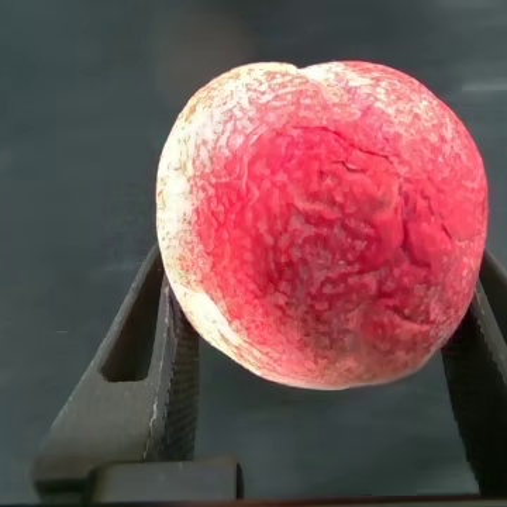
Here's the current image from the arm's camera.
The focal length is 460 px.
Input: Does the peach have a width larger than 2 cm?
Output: Yes.
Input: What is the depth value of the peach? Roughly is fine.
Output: 6 cm.
